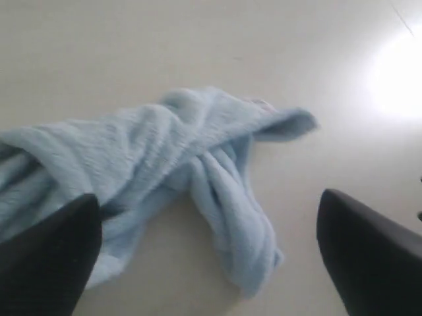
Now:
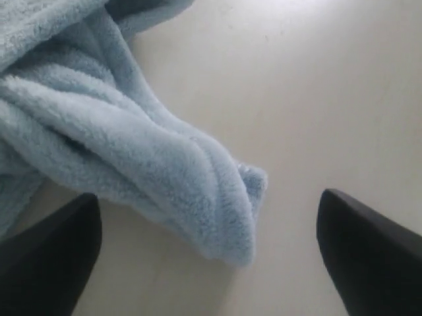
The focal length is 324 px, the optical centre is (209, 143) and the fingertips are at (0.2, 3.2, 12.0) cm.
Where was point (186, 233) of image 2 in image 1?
[232, 263]
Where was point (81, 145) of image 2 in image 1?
[217, 196]
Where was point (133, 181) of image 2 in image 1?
[229, 226]
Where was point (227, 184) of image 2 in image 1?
[267, 251]
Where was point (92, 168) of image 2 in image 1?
[215, 208]
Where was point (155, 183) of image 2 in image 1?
[238, 232]
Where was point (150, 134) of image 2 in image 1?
[247, 207]
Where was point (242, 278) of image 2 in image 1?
[244, 304]
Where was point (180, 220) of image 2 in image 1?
[235, 256]
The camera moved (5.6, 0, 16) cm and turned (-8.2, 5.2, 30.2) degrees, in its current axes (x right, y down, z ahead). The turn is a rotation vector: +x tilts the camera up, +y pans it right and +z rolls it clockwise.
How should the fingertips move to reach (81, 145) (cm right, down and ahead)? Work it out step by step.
Match in image 1: (217, 196)
Lens distortion: small
Corrected for the turn = (217, 196) rotated by (8.2, -5.2, -30.2) degrees = (202, 148)
Parallax in x = 202 − 81 = 121 px
Pixels from centre = 202 − 209 = -7 px
Depth = (focal length × move right − pixels from centre × move ahead) / parallax = (324 × 5.6 − (-7) × 16) / 121 = (1814.4 − (-112)) / 121 = 1926.4 / 121 = 15.9 cm
Right of the camera = (x − centre x) × depth / focal length = (81 − 209) × 15.9 / 324 = -6.3 cm
Down from the camera = (y − centre y) × depth / focal length = (145 − 143) × 15.9 / 324 = 0.1 cm
Offset = (right, down, depth) − fingertips = (-6.3, 0.1, 15.9) − (0.2, 3.2, 12.0) = (-6.5, -3.1, 3.9) cm
Would closing now pinch that exact spot? no
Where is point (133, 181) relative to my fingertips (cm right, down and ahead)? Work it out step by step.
Match in image 1: (229, 226)
Lens distortion: small
Corrected for the turn = (229, 226) rotated by (8.2, -5.2, -30.2) degrees = (227, 167)
Parallax in x = 227 − 133 = 94 px
Pixels from centre = 227 − 209 = 18 px
Depth = (focal length × move right − pixels from centre × move ahead) / parallax = (324 × 5.6 − 18 × 16) / 94 = (1814.4 − 288) / 94 = 1526.4 / 94 = 16.2 cm
Right of the camera = (x − centre x) × depth / focal length = (133 − 209) × 16.2 / 324 = -3.8 cm
Down from the camera = (y − centre y) × depth / focal length = (181 − 143) × 16.2 / 324 = 1.9 cm
Offset = (right, down, depth) − fingertips = (-3.8, 1.9, 16.2) − (0.2, 3.2, 12.0) = (-4.0, -1.3, 4.2) cm
Would closing now pinch that exact spot? no
